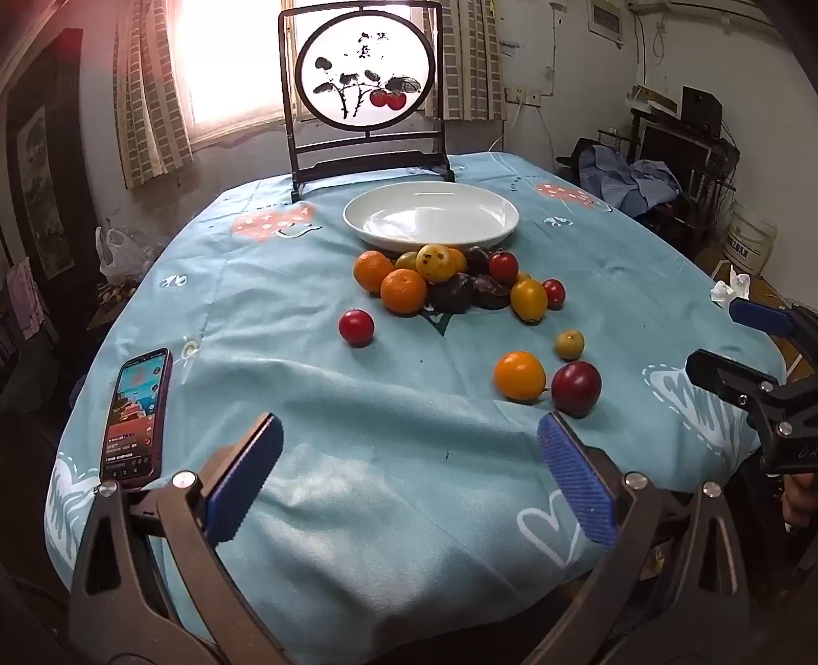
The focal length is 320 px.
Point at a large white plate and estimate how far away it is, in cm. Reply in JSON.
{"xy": [402, 216], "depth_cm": 48.2}
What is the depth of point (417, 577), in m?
0.121
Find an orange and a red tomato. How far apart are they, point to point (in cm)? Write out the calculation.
Orange: at (402, 289), depth ≈ 29.1 cm
Red tomato: at (356, 326), depth ≈ 26.8 cm
Gap across the image ≈ 5.1 cm
Depth gap = 29.1 − 26.8 = 2.3 cm
Total distance = √(gap across the image² + depth gap²) = √(5.1² + 2.3²) = 5.6 cm
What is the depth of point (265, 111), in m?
0.987
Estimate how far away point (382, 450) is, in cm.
19.3
